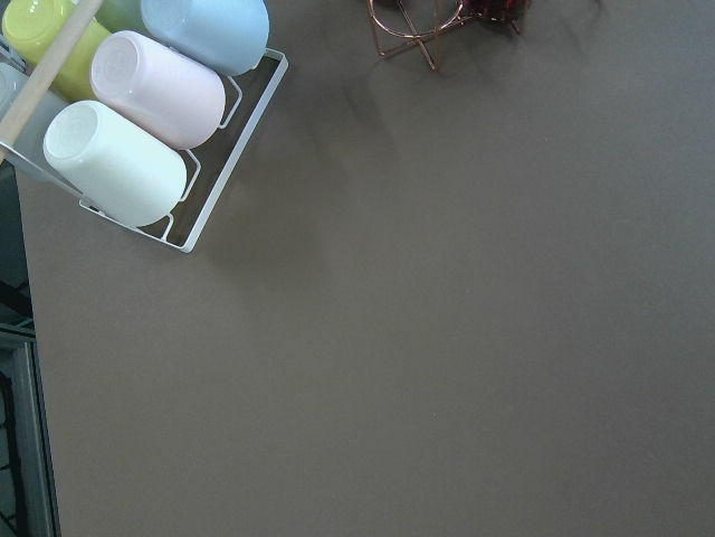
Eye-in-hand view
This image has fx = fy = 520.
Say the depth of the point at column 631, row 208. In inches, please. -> 17.4 inches
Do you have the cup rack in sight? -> yes
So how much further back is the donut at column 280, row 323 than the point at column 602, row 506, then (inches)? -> donut not found
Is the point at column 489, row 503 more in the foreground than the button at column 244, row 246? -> not in view
